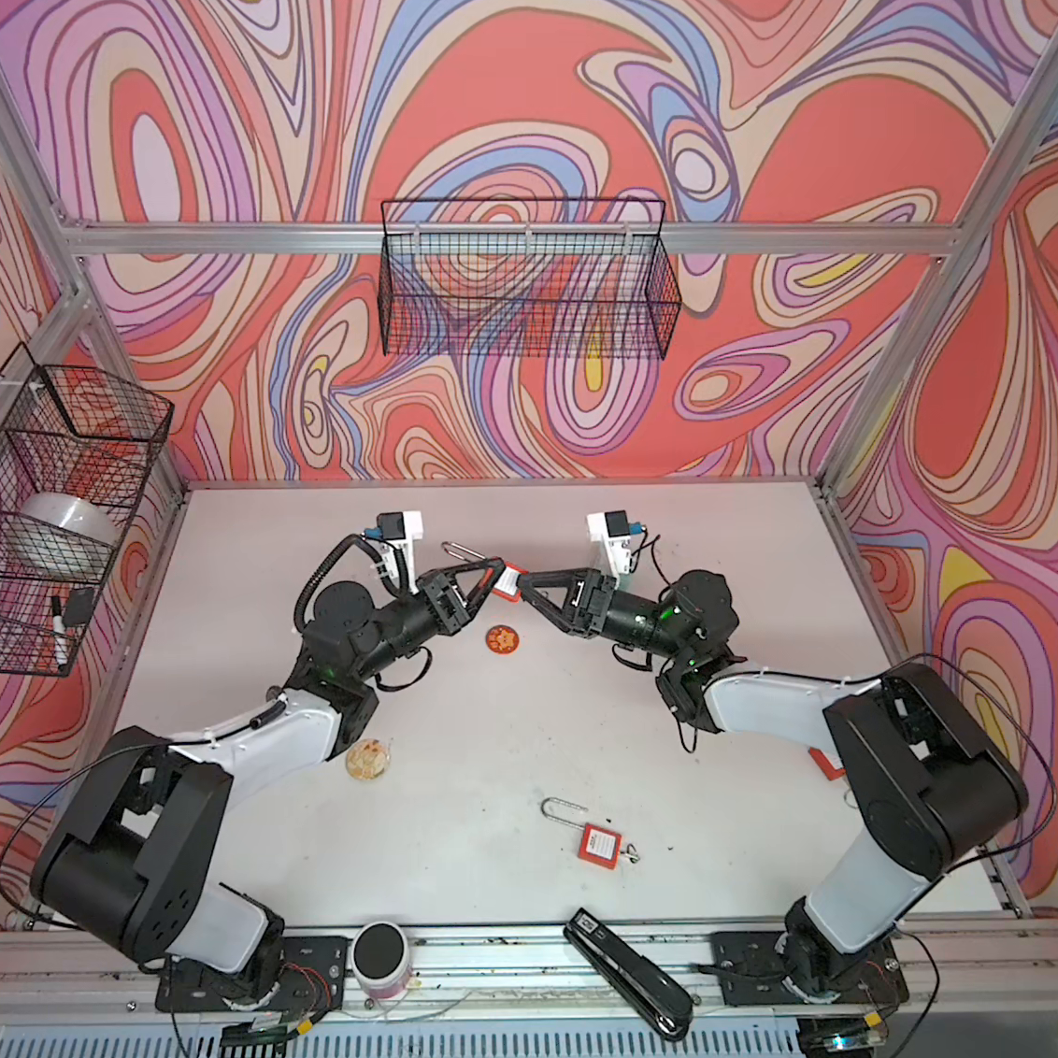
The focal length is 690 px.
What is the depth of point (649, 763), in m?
0.90
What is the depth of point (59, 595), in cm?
76.7
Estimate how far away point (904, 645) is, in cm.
107.9
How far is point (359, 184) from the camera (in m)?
0.90
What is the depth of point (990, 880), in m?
0.82
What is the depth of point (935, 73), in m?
0.81
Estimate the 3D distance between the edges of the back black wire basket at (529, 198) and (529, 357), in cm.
23.7
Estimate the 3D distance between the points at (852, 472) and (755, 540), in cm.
24.9
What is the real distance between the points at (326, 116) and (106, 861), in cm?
83.4
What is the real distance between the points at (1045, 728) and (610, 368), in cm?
74.5
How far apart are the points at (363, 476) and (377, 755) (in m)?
0.55
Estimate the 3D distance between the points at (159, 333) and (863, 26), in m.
0.99
